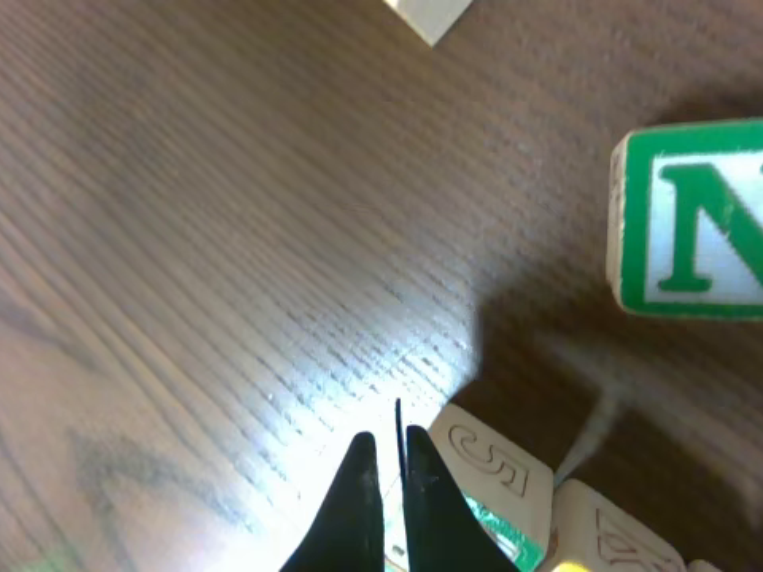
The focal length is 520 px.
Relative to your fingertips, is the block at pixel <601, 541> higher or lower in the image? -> Lower
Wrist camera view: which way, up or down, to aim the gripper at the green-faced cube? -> Up
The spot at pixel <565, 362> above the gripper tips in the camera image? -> Yes
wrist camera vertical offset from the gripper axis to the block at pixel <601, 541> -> 17 millimetres down
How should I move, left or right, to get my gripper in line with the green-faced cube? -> Right
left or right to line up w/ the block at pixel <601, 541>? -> Right
